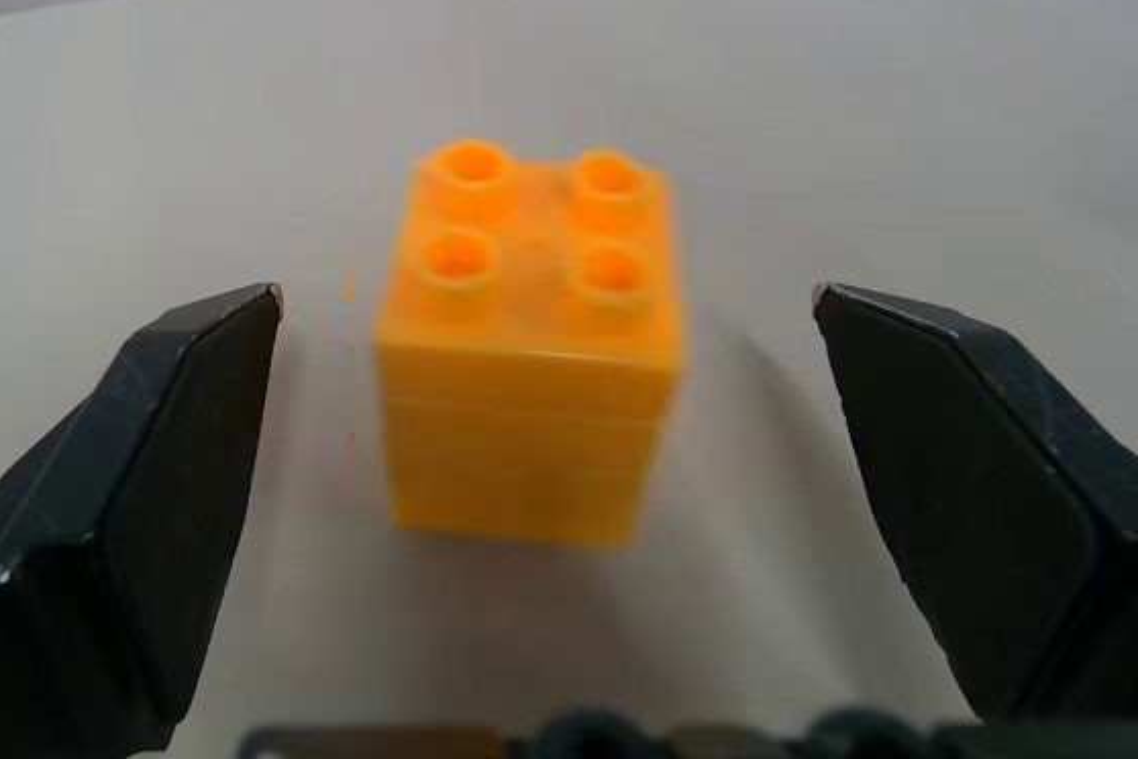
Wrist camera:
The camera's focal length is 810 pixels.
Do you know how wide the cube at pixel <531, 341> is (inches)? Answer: 1.2
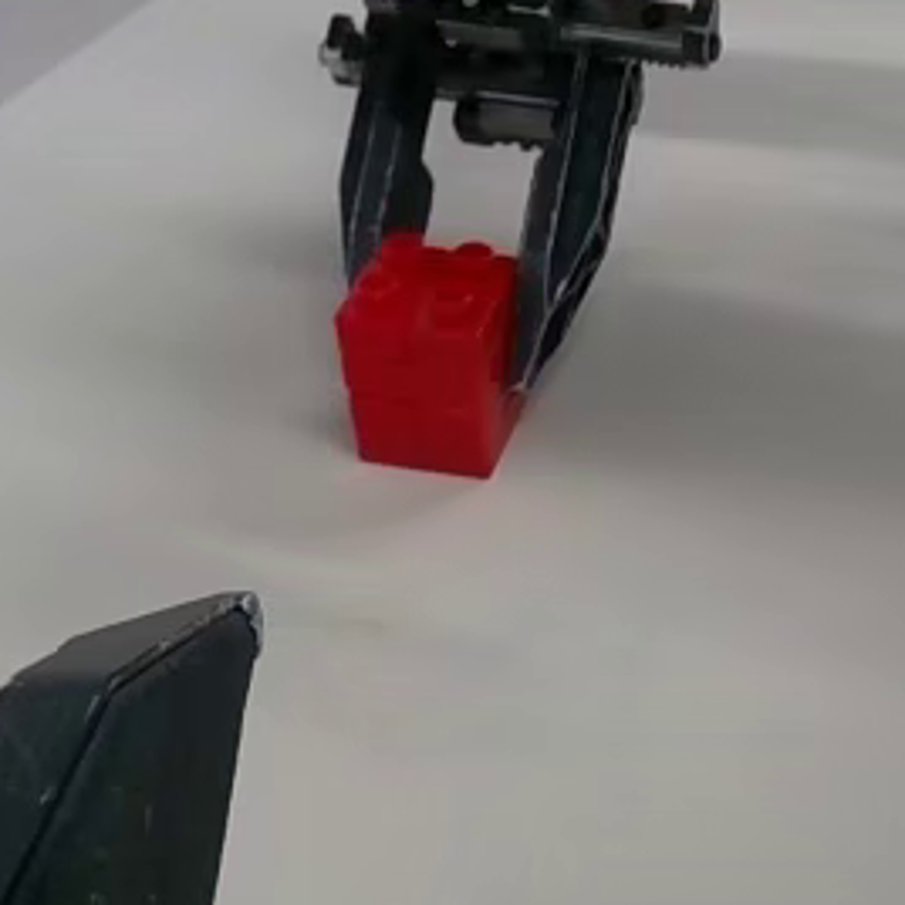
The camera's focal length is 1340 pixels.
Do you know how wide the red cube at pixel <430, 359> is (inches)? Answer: 1.4
